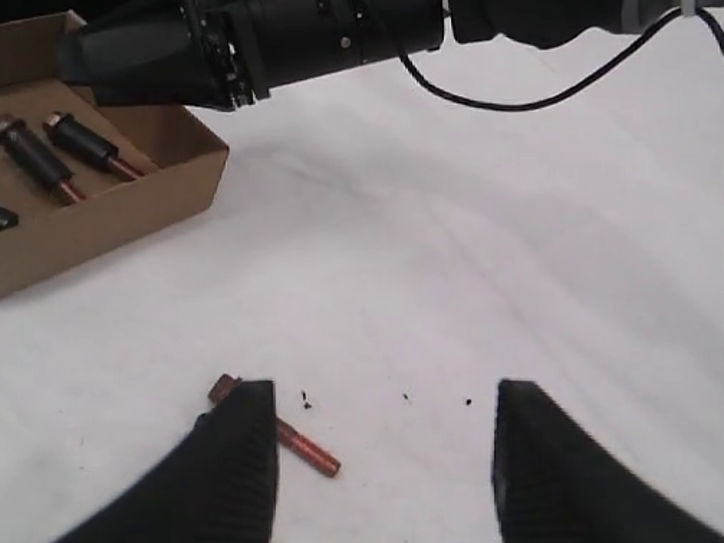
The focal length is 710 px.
**Question:** Distance from camera to the bolt shaft at (299, 441) minus distance to point (621, 535): what is it?
**Answer:** 0.274 m

**Question:** How far apart, point to point, are the bolt shaft at (299, 441) and point (583, 461)?
**Answer:** 0.271 m

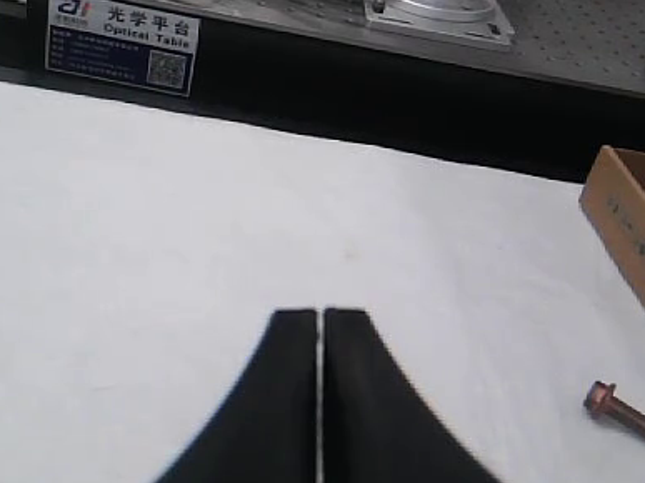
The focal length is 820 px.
**Question:** How far apart, point to point, are point (277, 352) and point (214, 155)?
**Answer:** 0.462 m

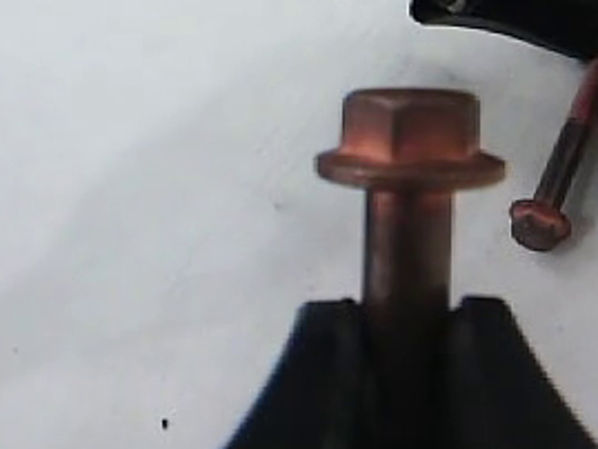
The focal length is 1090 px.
**Question:** How far apart, point to point, are point (336, 283) and the upright copper bolt at (405, 154)?
**Answer:** 0.285 m

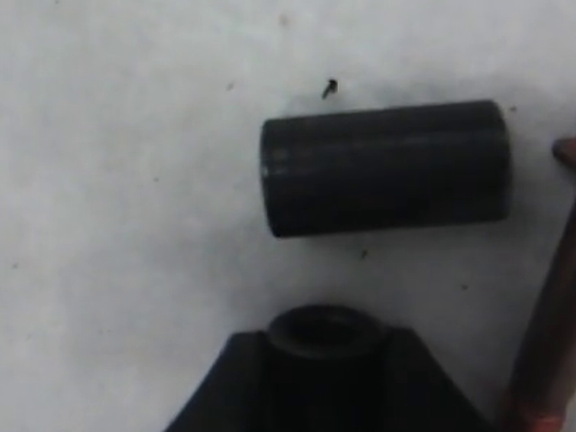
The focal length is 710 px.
**Question:** How far apart, point to point, are the loose sleeve at (386, 168) and point (215, 181)?
**Answer:** 0.031 m

